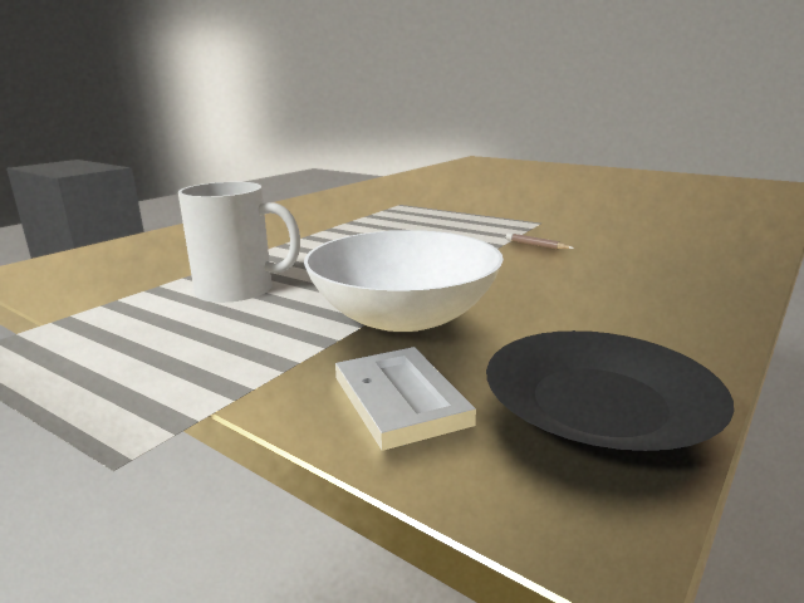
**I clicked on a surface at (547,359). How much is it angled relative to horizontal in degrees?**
27

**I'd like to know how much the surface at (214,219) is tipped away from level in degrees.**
90

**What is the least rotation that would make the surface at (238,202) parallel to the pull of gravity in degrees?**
0

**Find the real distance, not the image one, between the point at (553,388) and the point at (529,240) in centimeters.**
35

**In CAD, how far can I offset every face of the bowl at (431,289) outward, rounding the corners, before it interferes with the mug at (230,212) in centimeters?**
3

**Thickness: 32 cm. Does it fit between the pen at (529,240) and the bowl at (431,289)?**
No

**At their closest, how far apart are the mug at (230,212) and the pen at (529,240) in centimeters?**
29

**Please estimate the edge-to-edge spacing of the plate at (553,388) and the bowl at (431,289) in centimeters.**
5

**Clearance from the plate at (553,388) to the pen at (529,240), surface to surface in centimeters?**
27

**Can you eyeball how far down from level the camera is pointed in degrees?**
22

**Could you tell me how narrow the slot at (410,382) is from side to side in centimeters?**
2

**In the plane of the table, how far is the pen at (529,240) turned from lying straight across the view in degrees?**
39

